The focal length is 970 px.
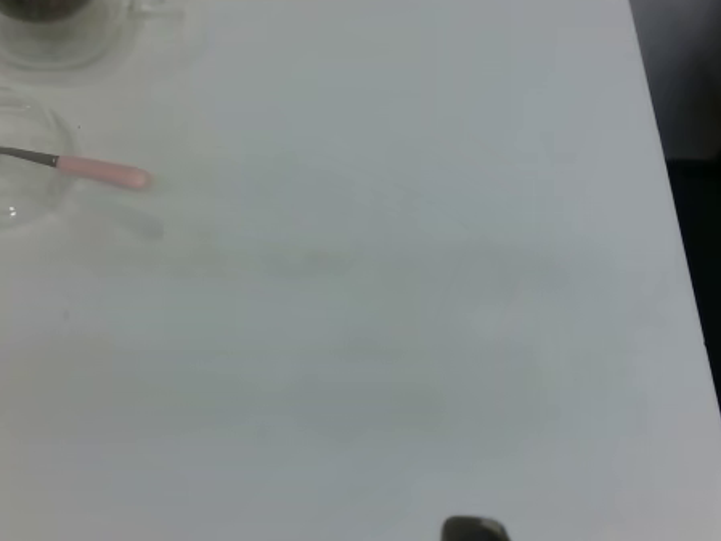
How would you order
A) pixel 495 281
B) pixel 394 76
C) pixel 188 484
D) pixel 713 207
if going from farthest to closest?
pixel 713 207 > pixel 394 76 > pixel 495 281 > pixel 188 484

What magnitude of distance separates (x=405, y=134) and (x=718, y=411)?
23.1 cm

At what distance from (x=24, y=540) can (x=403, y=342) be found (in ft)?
0.692

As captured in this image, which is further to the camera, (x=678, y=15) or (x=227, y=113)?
(x=678, y=15)

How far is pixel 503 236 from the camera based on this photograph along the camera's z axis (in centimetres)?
55.5

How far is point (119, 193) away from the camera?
54.4 centimetres

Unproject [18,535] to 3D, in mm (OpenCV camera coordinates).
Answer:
(-158, 123, 443)

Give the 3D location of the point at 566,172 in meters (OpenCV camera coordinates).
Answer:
(0.119, -0.057, 0.583)

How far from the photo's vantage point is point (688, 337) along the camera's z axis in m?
0.534

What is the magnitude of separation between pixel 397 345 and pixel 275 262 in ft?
0.267

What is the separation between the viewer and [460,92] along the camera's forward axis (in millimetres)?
606

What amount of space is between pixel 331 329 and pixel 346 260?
44mm

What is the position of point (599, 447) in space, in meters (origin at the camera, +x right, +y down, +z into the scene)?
(0.120, 0.089, 0.496)

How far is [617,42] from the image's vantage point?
2.095 ft

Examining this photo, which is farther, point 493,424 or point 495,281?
point 495,281

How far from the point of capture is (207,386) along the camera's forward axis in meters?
0.491

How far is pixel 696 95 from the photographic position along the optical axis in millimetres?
1059

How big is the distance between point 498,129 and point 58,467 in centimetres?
31.8

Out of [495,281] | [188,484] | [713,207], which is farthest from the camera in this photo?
[713,207]

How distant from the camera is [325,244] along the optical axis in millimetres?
541

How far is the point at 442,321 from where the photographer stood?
524 millimetres

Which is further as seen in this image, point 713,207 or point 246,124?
point 713,207

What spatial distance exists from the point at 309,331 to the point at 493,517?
13.3 cm
